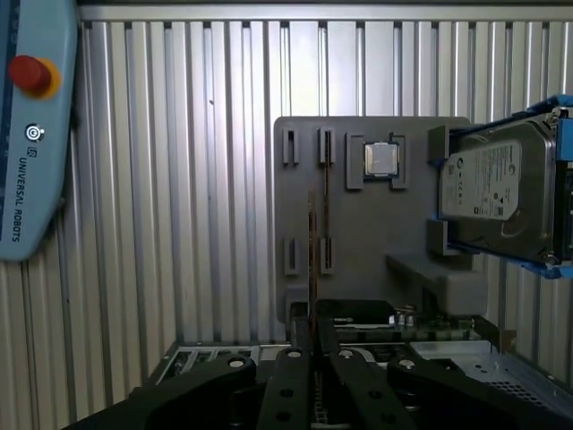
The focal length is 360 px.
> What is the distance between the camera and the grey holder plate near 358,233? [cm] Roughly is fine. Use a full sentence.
Looking through the camera, the grey holder plate near 358,233 is about 37 cm away.
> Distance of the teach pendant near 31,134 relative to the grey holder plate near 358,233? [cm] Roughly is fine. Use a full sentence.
distance from the grey holder plate near 358,233 to the teach pendant near 31,134 is roughly 33 cm
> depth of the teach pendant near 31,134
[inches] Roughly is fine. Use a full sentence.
From where the picture was taken, the teach pendant near 31,134 is about 13 in away.
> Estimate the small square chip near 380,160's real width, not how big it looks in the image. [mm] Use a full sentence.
The width of the small square chip near 380,160 is 35 mm.
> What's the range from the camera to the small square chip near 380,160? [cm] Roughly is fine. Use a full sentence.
From where the picture was taken, the small square chip near 380,160 is about 35 cm away.
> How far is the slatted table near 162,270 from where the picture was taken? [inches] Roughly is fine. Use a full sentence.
From where the picture was taken, the slatted table near 162,270 is about 15 in away.
